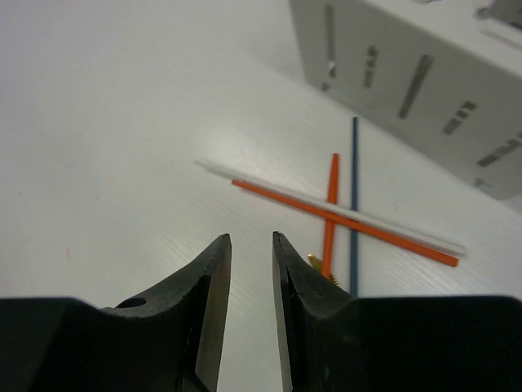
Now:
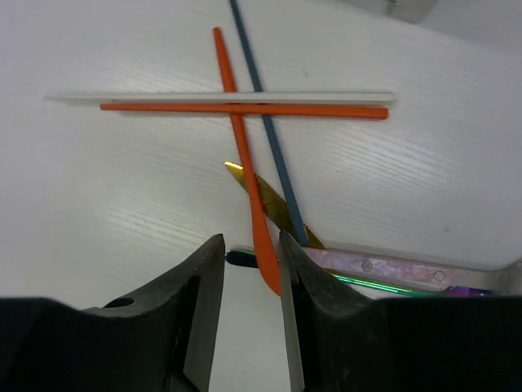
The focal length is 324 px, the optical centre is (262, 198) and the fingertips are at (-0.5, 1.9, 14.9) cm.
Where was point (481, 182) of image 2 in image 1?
out of view
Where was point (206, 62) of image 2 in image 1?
[320, 175]
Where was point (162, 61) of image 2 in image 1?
[287, 164]
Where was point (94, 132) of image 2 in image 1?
[217, 197]
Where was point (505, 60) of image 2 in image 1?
out of view
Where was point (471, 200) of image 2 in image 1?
out of view
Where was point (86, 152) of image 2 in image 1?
[206, 208]
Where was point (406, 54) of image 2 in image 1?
[485, 221]
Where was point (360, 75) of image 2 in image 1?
[441, 225]
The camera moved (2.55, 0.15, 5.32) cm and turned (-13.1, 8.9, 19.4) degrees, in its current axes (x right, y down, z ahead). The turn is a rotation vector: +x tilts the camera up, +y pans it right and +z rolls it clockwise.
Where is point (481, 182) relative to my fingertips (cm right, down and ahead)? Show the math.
In image 1: out of view, so can't triangulate
Depth by eye: about 20.9 cm
Right of the camera: about 14.4 cm
Down from the camera: about -1.0 cm
Offset = (right, down, depth) - fingertips = (14.4, -1.0, 20.9) - (-0.5, 1.9, 14.9) = (14.9, -2.9, 6.0) cm
If I closed now, would that point be between the fingertips? no
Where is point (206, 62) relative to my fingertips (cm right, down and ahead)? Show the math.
In image 1: (320, 175)
Lens distortion: small
With the camera's turn undone = (320, 175) rotated by (13.1, -8.9, -19.4) degrees = (247, 90)
Parallax in x = 247 - 206 = 41 px
Pixels from centre = 247 - 262 = -15 px
Depth = (focal length * move right - pixels from centre * move ahead) / parallax = (324 * 2.55 - (-15) * 5.32) / 41 = (826.2 - (-79.8)) / 41 = 906 / 41 = 22.1 cm
Right of the camera = (x - centre x) * depth / focal length = (206 - 262) * 22.1 / 324 = -3.8 cm
Down from the camera = (y - centre y) * depth / focal length = (62 - 198) * 22.1 / 324 = -9.3 cm
Offset = (right, down, depth) - fingertips = (-3.8, -9.3, 22.1) - (-0.5, 1.9, 14.9) = (-3.3, -11.2, 7.2) cm
If I closed now, would that point be between the fingertips? no
